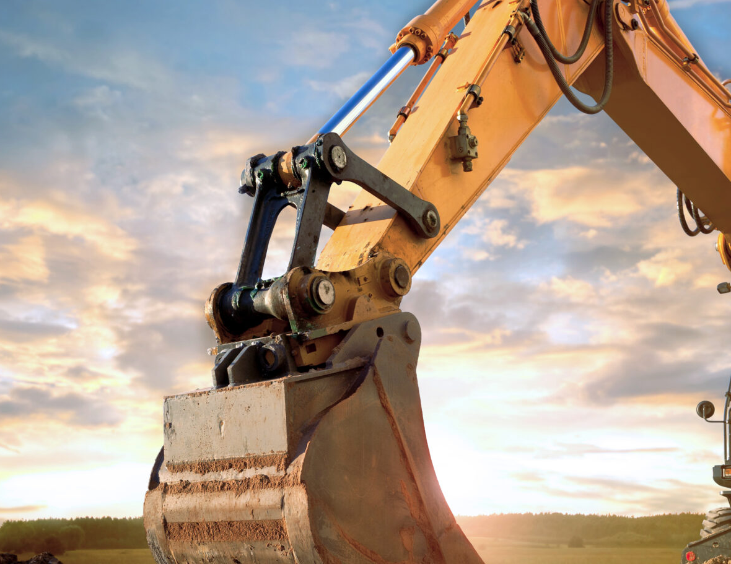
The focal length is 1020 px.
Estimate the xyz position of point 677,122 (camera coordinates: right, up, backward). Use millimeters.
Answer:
(2464, 1262, -7981)

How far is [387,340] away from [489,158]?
1604 millimetres

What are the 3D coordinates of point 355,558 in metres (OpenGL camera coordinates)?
(-0.04, -1.20, -4.43)

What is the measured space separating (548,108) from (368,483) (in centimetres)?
301

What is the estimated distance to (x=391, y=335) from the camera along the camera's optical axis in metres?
4.90

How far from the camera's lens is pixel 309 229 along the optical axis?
193 inches

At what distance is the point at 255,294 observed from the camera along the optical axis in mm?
4842

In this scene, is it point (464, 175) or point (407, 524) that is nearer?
point (407, 524)

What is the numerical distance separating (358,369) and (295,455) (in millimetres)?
545

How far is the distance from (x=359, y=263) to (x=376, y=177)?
0.44 meters

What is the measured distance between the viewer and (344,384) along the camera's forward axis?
15.4ft

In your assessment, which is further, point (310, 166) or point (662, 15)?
point (662, 15)

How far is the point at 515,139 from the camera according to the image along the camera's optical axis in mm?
6180

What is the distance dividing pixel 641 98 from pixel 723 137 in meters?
1.21

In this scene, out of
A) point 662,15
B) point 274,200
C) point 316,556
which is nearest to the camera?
point 316,556

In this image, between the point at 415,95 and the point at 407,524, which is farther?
the point at 415,95

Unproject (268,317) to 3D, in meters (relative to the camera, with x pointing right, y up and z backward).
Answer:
(-0.46, -0.17, -4.91)

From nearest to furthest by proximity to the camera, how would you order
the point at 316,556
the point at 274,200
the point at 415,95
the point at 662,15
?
1. the point at 316,556
2. the point at 274,200
3. the point at 415,95
4. the point at 662,15

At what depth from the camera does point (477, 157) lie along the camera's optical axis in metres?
5.84

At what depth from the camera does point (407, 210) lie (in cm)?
521

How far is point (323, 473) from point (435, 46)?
114 inches

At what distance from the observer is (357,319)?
4920 millimetres

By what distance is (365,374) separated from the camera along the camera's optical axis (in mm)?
4709
